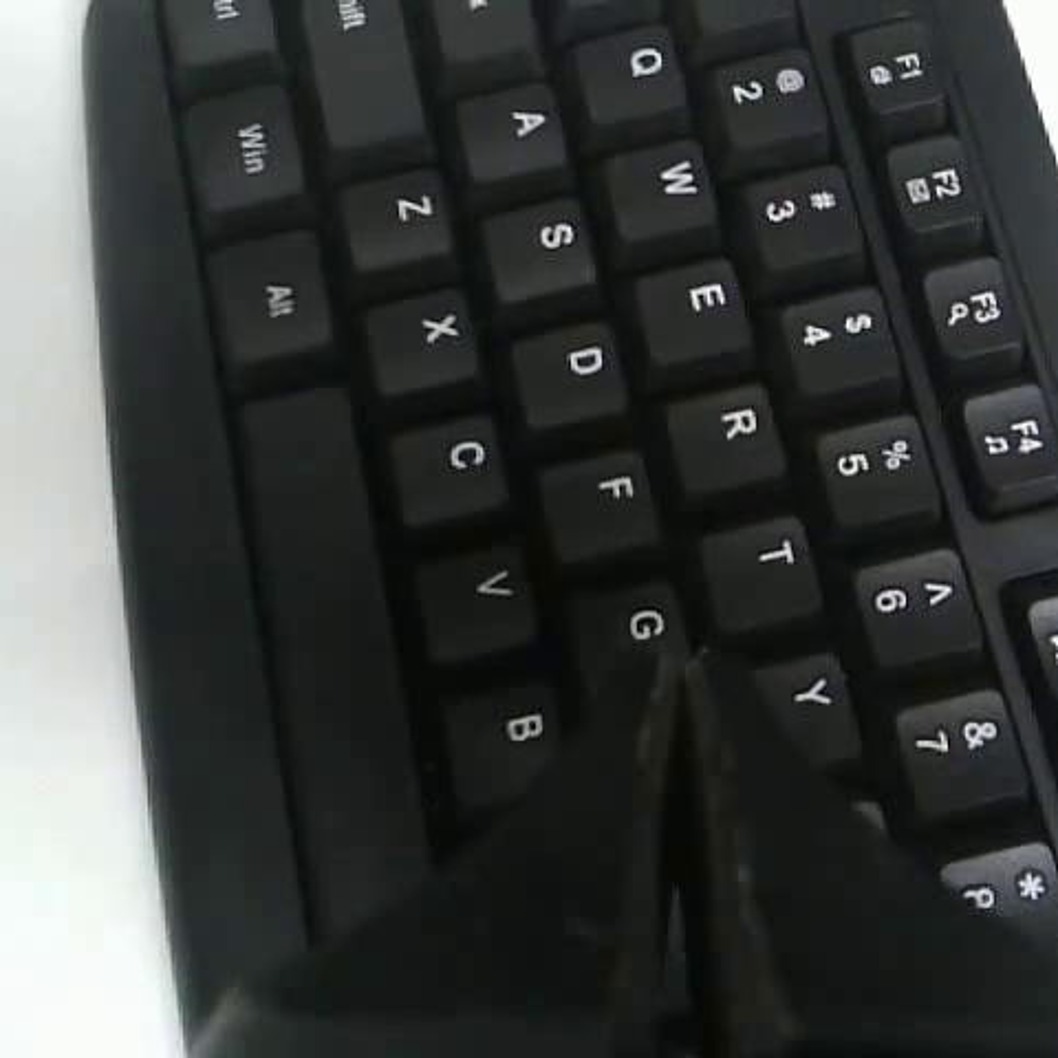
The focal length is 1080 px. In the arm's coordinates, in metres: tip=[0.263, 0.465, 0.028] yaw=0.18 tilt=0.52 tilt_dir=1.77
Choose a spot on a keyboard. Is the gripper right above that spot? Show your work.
Keyboard: at (558, 336)
Going straight down, the gripper lands at: (676, 771)
Gap right in the image ~ -0.018 m
Gap up in the image ~ 0.059 m
Image right, in the arm's axes = (cos(yaw), sin(yaw)) = (cos(0.18), sin(0.18)) = (0.984, 0.179)
Image up, in the arm's axes = (-sin(yaw), cos(yaw)) = (-0.179, 0.984)
Move = gap right * image right + gap up * image up = -0.018 * (0.984, 0.179) + 0.059 * (-0.179, 0.984) = (-0.028, 0.055) m
Target = tip + move = (0.263, 0.465) + (-0.028, 0.055) = (0.235, 0.520) m
Length of the move = sqrt((-0.028)**2 + 0.055**2) = 0.062 m
Lined up (within 0.02 m)? 0.062 >= 0.02, so no
